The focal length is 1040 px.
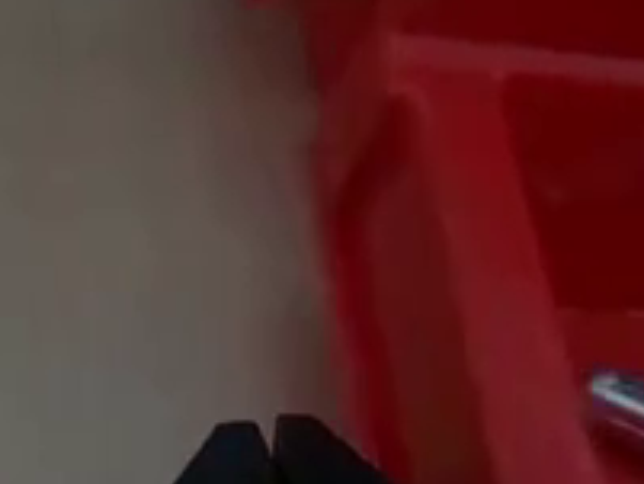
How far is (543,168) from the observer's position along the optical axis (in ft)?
0.457

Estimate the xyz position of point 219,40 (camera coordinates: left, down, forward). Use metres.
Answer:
(0.019, -0.037, 0.191)

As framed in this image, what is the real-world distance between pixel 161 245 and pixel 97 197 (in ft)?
0.042

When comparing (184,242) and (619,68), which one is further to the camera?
(184,242)

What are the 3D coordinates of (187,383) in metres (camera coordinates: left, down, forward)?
(0.020, 0.021, 0.152)

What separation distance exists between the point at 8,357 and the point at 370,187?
2.29 inches

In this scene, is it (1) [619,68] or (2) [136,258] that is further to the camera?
(2) [136,258]

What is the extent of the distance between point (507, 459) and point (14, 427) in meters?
0.070

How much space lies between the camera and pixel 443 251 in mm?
112

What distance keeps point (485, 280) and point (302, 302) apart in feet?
0.195

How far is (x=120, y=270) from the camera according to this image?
6.22 inches

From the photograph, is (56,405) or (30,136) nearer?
(56,405)

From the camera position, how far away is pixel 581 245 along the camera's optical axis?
154 mm

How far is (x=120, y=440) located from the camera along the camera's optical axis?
143mm

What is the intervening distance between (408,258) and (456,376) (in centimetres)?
1.6

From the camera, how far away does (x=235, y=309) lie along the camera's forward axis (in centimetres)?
16.2

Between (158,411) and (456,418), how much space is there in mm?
56

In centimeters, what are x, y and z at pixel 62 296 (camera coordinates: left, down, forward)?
(3.9, 0.8, 15.2)

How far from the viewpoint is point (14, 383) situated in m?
0.142

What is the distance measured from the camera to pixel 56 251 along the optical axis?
0.512 feet

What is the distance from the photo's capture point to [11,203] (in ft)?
0.516
